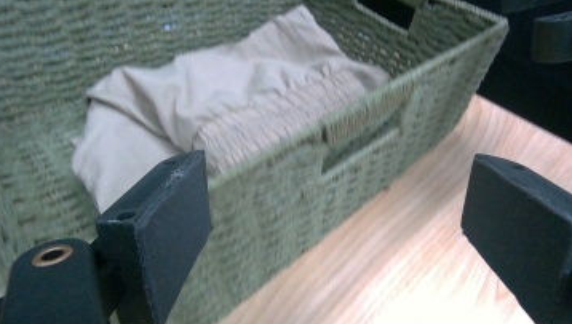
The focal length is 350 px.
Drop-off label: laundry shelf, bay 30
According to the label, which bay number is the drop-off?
The drop-off is bay 30.

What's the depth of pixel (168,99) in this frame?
28.1 cm

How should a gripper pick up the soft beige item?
Pinch a fold and lift gently

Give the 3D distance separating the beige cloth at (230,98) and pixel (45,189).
15.6 cm

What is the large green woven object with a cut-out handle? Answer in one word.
Basket

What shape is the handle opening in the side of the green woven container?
The handle opening is roughly rectangular.

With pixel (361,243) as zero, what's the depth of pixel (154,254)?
-19.3 cm

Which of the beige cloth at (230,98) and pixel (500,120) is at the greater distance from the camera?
pixel (500,120)

